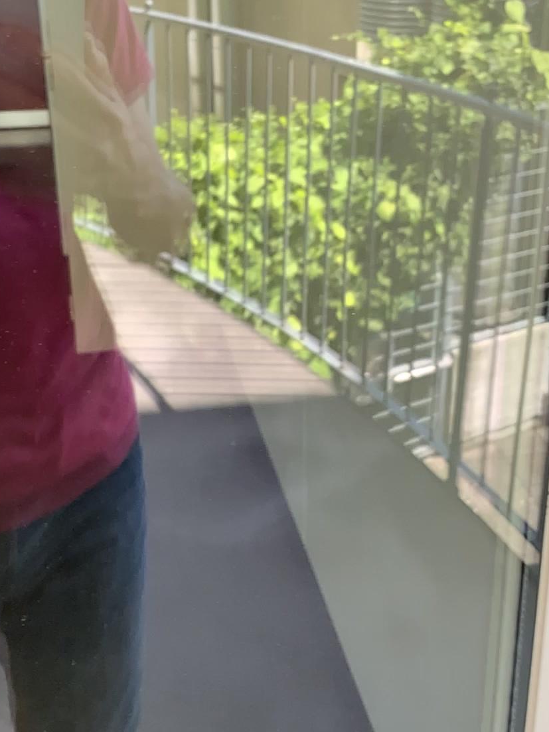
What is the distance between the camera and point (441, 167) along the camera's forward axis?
1.37m

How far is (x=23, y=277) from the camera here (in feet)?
3.24

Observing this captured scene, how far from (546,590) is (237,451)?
2.56 metres

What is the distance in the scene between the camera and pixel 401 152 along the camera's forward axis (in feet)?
5.05

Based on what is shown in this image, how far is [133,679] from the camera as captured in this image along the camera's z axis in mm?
2120

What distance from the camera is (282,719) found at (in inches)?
83.5

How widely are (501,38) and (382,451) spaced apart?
88 cm

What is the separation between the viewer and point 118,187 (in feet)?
2.93

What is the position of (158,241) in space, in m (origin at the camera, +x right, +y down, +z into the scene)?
(-0.11, -0.12, 1.00)

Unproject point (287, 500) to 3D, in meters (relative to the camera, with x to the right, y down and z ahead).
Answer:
(0.03, 0.30, 2.43)

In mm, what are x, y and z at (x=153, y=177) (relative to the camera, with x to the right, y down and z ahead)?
(-108, -167, 938)

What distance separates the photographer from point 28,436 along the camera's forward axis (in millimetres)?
1039

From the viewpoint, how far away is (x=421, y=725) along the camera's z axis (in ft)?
5.31

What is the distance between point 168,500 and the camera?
2.83 meters

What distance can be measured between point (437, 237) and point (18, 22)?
2.63 ft
